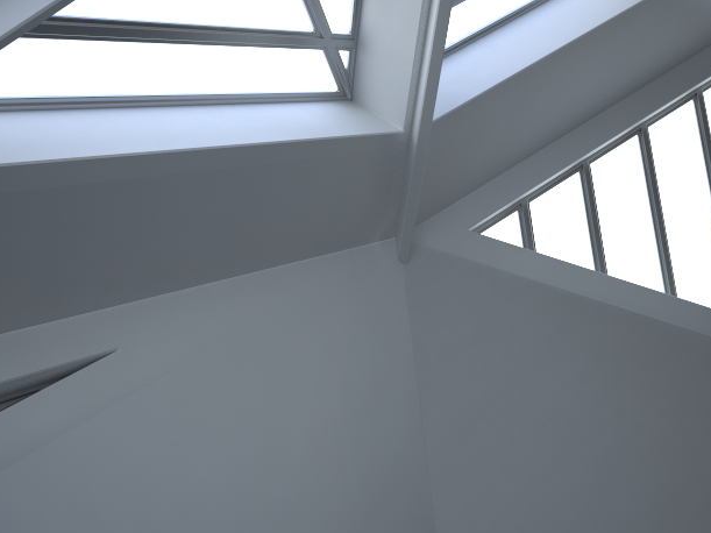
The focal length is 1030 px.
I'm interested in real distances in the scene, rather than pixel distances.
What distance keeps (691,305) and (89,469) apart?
36.1 feet

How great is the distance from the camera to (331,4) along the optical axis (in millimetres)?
13965

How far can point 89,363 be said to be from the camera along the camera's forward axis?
11.5 m

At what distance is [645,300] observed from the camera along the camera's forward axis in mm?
17317

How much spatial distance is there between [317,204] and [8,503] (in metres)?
5.99

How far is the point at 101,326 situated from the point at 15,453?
1940mm

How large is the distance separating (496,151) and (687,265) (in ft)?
14.3

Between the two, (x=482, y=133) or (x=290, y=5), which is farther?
(x=482, y=133)

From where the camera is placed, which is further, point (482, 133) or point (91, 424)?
point (482, 133)

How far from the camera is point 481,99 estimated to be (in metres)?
15.8

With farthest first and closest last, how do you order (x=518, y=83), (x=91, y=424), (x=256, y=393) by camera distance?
(x=518, y=83)
(x=256, y=393)
(x=91, y=424)

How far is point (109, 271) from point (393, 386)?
5545 mm

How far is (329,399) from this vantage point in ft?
46.6

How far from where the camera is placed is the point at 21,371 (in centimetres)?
1053

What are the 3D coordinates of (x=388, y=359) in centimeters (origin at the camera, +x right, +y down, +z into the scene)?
(50, 141, 1562)

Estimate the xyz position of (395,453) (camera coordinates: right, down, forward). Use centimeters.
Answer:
(58, 277, 1515)

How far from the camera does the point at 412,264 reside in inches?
656

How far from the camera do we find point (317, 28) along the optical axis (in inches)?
548

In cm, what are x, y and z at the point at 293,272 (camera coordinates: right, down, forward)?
(-85, 9, 1437)

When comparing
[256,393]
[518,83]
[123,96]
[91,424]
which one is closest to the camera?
[91,424]

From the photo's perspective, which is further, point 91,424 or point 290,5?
point 290,5

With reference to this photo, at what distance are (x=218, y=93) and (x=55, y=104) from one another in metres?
2.52

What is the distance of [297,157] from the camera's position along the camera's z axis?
43.2 feet
